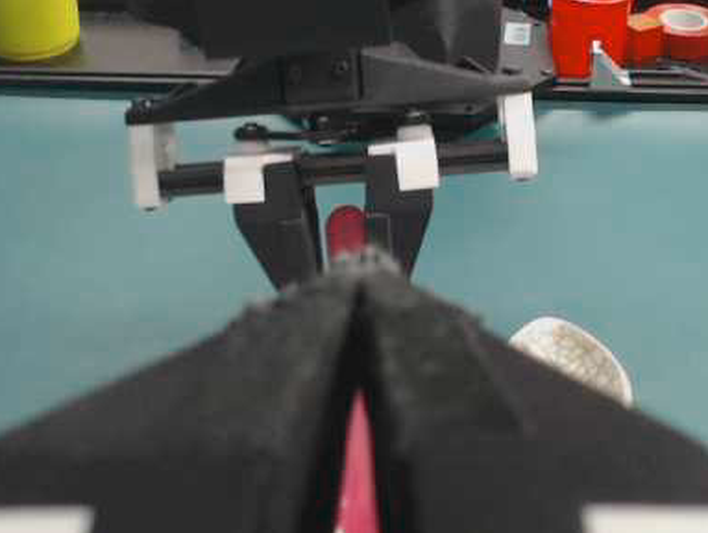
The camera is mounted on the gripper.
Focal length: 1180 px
line length the spot at (670, 319) to the red cup at (592, 21): 0.289 m.
foreground pick, the red cup at (592, 21) vs the spot at (426, 506): The spot at (426, 506).
the spot at (448, 519) depth estimate: 0.061 m.
the spot at (627, 161) depth value: 0.699 m.
